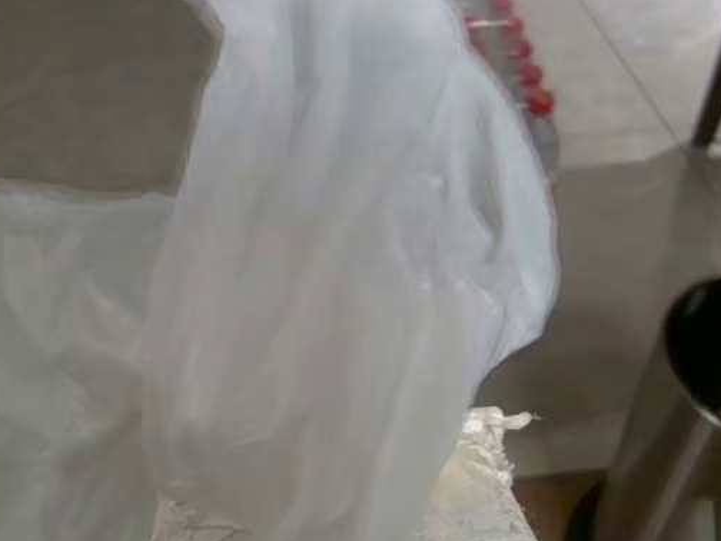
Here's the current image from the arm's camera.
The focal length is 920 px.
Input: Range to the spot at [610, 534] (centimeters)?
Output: 84.9
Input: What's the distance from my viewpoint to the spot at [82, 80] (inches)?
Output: 63.8
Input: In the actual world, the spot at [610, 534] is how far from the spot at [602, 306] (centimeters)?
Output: 40.2
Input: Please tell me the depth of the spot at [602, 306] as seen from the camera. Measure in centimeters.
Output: 119.6
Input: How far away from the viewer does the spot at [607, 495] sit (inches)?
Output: 33.9
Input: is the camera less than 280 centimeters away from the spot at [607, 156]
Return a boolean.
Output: True
